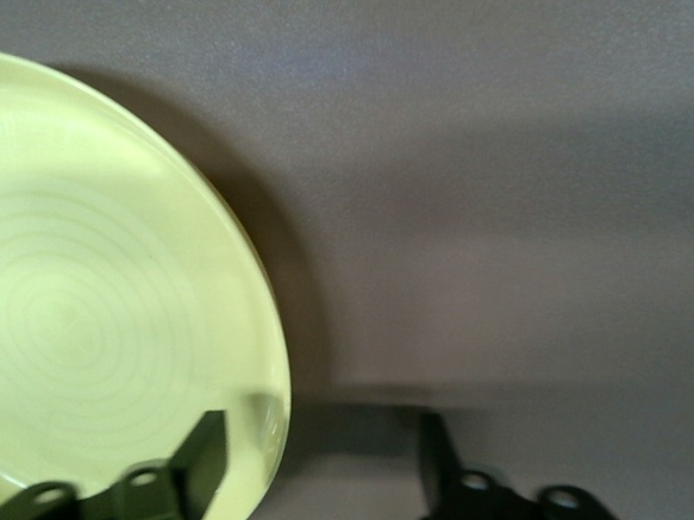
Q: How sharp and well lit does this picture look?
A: Slightly soft and dim, with shadows
Q: quick q: the yellow plate at 91,314 under 7 centimeters from the cam? Write 1 for yes and 0 for no.
A: 0
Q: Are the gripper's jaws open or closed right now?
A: Open
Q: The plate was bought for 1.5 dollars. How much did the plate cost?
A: The plate cost 1.5 dollars.
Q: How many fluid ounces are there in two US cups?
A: There are 16 US fluid ounces in two US cups.
Q: Is pixel 414,171 or pixel 227,433 the nearer one?
A: I'd say pixel 414,171.
Q: Please give distance of pixel 392,81 from the yellow plate at 91,314.
A: They're about 12.5 centimeters apart.
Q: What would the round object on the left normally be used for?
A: It is a plate, normally used for serving or eating food.
Q: At what distance from the camera does pixel 392,81 appear?
A: That's 12.2 centimeters.
